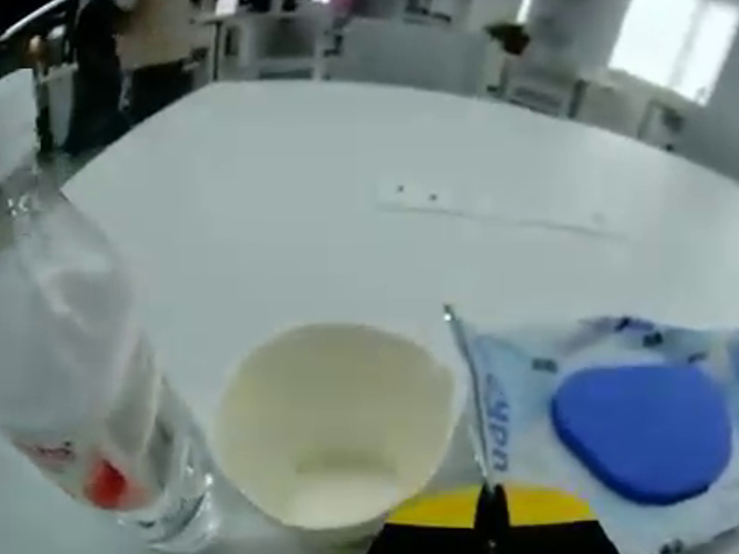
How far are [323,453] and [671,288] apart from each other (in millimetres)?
353

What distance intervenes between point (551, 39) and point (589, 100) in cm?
261.8

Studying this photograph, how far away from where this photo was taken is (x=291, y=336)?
130 mm

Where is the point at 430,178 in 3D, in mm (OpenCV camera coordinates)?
(65, -110, 430)

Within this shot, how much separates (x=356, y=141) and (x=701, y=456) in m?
0.50

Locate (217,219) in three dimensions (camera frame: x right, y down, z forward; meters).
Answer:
(-0.142, -0.053, 0.340)

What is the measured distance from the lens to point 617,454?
0.397 ft

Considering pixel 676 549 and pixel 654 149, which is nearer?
pixel 676 549

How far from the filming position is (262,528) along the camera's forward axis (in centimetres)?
14.5

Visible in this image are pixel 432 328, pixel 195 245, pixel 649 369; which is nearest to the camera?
pixel 649 369

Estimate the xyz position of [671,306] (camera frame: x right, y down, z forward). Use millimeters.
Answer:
(270, 22, 280)

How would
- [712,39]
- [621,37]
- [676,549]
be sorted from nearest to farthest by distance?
[676,549] < [712,39] < [621,37]

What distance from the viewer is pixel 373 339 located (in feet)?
0.43

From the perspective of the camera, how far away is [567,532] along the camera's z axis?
6.7cm

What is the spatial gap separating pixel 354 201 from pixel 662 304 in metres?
0.30

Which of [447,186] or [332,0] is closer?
[447,186]

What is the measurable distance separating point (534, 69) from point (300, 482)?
3.16m

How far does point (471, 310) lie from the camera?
0.26m

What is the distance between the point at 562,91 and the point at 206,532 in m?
3.24

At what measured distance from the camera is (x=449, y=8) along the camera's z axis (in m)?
4.26

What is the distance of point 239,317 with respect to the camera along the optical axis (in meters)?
0.25

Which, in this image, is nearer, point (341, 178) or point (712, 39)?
point (341, 178)

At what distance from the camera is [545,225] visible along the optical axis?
1.220ft
